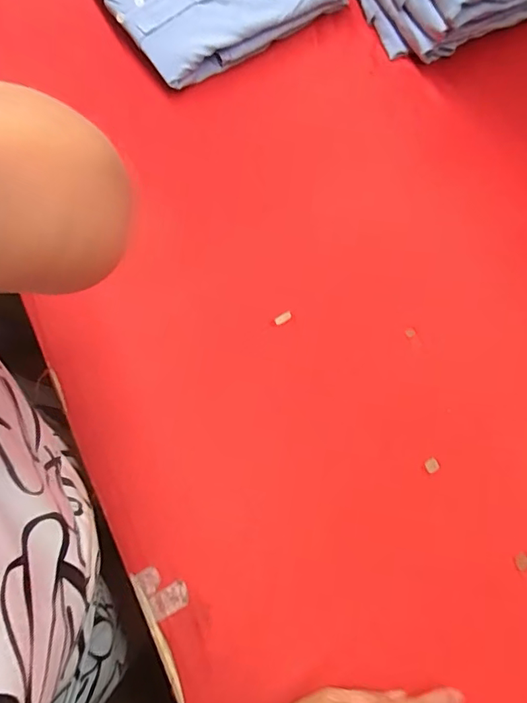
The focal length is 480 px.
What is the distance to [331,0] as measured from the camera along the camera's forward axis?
566 mm

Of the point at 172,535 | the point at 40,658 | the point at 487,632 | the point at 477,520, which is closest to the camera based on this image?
the point at 40,658

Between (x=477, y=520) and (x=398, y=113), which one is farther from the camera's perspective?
(x=398, y=113)

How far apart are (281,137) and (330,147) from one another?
2.30 inches

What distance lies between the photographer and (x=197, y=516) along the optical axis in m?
0.532

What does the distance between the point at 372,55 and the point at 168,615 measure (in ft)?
2.046

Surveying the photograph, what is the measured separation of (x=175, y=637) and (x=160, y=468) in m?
0.185

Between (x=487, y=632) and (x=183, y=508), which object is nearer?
(x=487, y=632)

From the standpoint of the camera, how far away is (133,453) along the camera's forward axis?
539 millimetres

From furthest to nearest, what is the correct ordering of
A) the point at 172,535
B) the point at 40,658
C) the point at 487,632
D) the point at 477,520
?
the point at 172,535
the point at 477,520
the point at 487,632
the point at 40,658

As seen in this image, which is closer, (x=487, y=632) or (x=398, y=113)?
(x=487, y=632)

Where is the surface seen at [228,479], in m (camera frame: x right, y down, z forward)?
(-0.037, 0.141, 0.539)

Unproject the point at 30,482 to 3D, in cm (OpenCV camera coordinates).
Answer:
(-12.5, 7.0, 26.9)

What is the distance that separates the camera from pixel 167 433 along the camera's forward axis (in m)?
0.543

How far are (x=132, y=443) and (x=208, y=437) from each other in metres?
0.083

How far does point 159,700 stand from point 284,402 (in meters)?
0.966

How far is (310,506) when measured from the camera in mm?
522

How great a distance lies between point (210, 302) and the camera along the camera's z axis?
517 mm

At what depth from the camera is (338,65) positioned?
0.563 metres

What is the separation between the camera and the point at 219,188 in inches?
21.11

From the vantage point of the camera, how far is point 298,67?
1.870 ft

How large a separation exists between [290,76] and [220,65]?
0.277 ft

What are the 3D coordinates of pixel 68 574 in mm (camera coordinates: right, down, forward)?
(-115, 132, 296)
